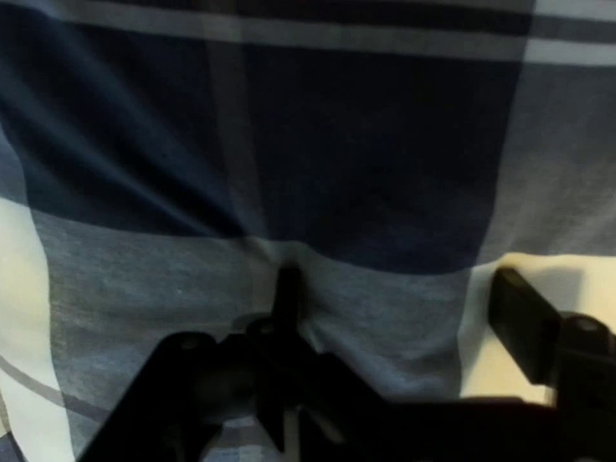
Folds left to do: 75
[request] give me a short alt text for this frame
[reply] A robot gripper close above a plaid fabric in navy, grey and cream.
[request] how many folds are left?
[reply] 75 folds
[request] Check: the plaid cloth at (374, 148) nearer than 30 centimetres to camera? (Y/N)
[reply] Y
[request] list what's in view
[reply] A checked fabric and the dark gripper parts at the bottom of the frame.
[request] Where along the depth axis is the point at (103, 382), counting from the camera?
[reply] 19.5 centimetres.
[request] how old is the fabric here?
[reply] can't tell from a photo
[request] The point at (335, 60) is how far from the camera?
[reply] The depth is 12.1 centimetres.
